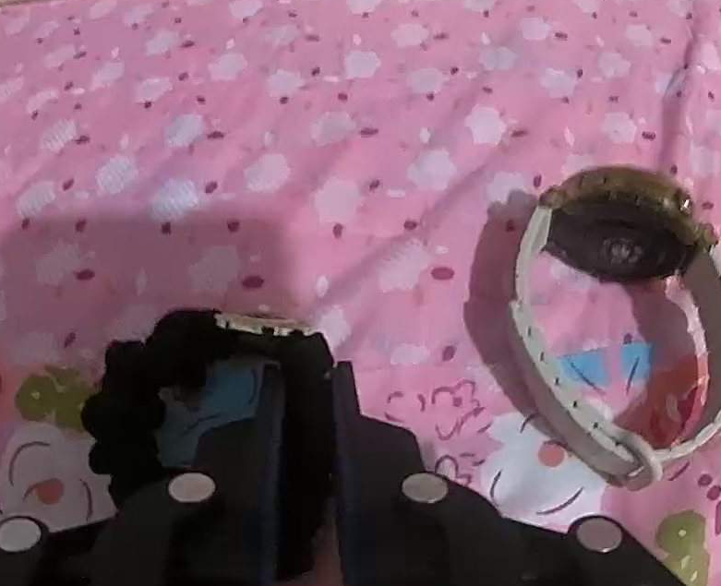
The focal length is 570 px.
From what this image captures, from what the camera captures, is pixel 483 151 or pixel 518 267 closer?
pixel 518 267

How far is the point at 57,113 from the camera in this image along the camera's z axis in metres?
0.194

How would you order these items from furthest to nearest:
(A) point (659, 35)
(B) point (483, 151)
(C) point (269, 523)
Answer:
(A) point (659, 35) → (B) point (483, 151) → (C) point (269, 523)

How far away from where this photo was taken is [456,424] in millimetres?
134

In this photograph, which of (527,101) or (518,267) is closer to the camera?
(518,267)

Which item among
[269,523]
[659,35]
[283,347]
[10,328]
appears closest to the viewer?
[269,523]

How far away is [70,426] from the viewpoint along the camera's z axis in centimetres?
13.1

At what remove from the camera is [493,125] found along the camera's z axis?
18.4 centimetres

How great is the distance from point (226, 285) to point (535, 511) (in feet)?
0.327

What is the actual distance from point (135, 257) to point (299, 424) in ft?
0.267

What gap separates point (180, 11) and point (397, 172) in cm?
13.9

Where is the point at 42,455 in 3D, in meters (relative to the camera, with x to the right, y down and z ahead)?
(-0.080, 0.044, 0.127)

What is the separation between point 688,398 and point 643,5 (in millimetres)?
190

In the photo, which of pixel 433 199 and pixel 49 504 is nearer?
pixel 49 504

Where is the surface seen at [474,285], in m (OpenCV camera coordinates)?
(0.031, -0.002, 0.153)

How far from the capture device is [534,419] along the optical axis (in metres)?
0.134

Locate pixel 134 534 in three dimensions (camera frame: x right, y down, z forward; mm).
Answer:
(-28, 31, 64)

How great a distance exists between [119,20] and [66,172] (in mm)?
99

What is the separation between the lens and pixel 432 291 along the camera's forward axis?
6.00 inches

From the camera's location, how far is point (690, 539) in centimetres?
11.2

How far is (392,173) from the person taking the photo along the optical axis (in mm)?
174

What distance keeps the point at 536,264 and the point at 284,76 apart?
0.379 feet

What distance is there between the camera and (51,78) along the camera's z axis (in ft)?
0.674
